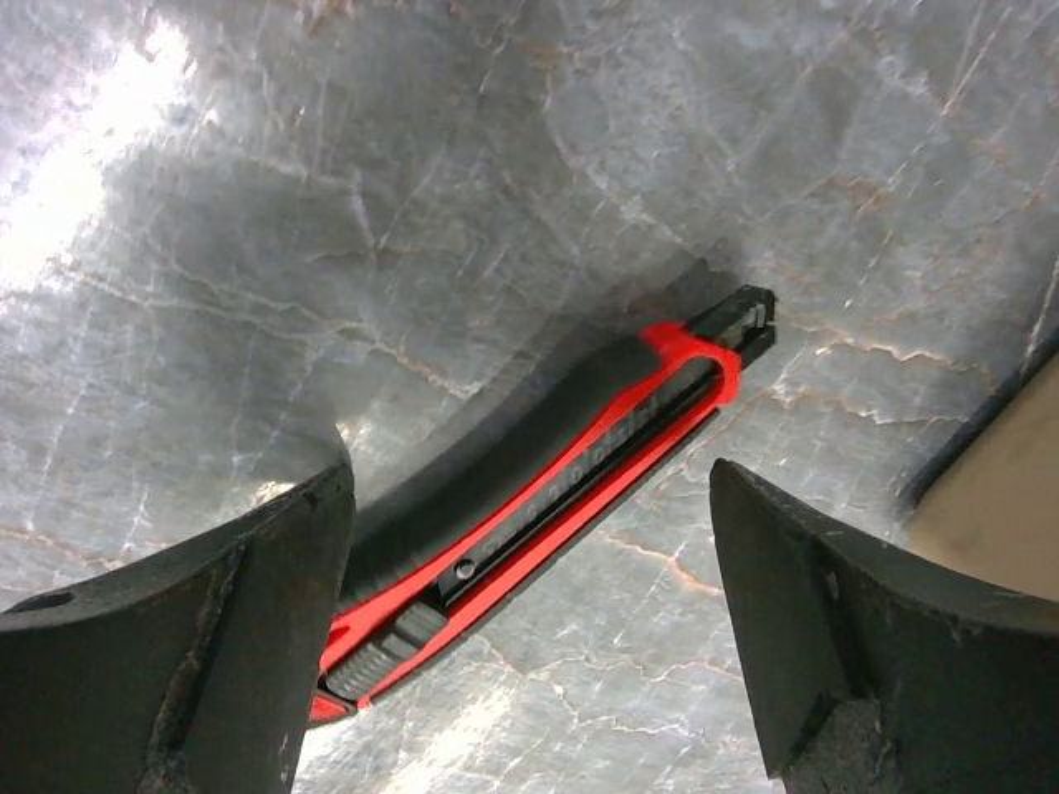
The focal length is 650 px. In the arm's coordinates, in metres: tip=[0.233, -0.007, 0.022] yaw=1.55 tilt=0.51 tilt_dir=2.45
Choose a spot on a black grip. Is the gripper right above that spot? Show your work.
Black grip: at (480, 488)
Spot straight below the gripper: (528, 480)
Gap right in the image ~ -0.010 m
Gap up in the image ~ -0.004 m
Image right, in the arm's axes = (cos(yaw), sin(yaw)) = (cos(1.55), sin(1.55)) = (0.021, 1.000)
Image up, in the arm's axes = (-sin(yaw), cos(yaw)) = (-1.000, 0.021)
Move = gap right * image right + gap up * image up = -0.010 * (0.021, 1.000) + (-0.004) * (-1.000, 0.021) = (0.004, -0.010) m
New position = tip + move = (0.233, -0.007) + (0.004, -0.010) = (0.237, -0.017) m
Distance to move = sqrt(0.004**2 + (-0.010)**2) = 0.011 m
Lined up (within 0.02 m)? 0.011 < 0.02, so yes
